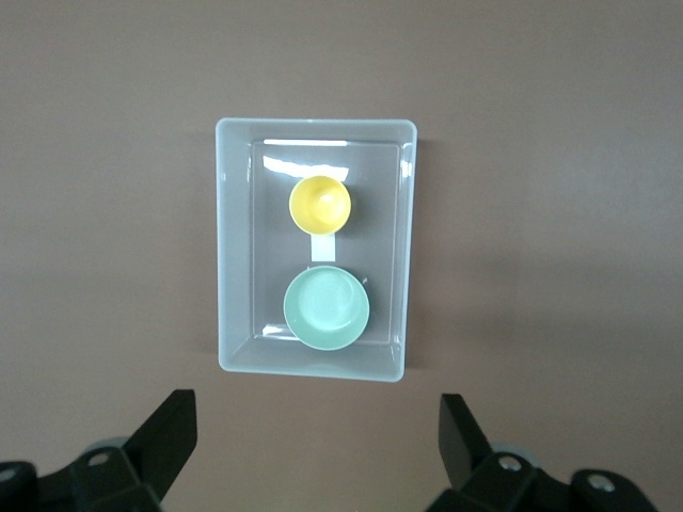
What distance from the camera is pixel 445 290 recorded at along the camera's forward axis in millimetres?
605

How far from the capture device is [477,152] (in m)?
0.574

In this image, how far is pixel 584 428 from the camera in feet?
2.022

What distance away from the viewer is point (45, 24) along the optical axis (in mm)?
599

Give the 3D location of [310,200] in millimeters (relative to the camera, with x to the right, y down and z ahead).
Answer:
(-46, -79, 543)

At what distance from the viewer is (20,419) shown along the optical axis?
69.2cm

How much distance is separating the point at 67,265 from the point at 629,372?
2.850ft

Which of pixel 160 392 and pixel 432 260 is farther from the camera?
pixel 160 392

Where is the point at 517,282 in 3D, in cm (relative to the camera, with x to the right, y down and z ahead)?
(24.8, 3.1, 59.4)

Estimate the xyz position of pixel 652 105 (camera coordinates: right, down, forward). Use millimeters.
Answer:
(411, -208, 548)

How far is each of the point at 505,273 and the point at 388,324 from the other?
0.184 m

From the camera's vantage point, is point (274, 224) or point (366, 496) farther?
point (366, 496)

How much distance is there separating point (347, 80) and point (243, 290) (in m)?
0.334

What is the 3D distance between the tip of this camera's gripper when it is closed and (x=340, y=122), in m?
0.396

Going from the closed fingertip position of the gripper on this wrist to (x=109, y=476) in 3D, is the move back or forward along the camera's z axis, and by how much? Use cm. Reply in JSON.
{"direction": "back", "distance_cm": 6.6}

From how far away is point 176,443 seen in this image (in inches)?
5.29

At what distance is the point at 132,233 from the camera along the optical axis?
0.632 meters

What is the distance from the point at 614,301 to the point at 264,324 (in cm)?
51.3

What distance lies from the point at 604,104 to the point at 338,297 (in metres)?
0.451

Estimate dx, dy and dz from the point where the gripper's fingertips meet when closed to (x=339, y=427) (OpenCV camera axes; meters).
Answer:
(0.003, 0.200, 0.484)

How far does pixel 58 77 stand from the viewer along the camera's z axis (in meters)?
0.608

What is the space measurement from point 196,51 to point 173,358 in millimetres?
465

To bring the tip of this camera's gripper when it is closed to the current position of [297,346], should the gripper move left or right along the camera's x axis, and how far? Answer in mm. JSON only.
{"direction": "left", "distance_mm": 61}

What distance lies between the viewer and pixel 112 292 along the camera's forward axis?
64.8cm
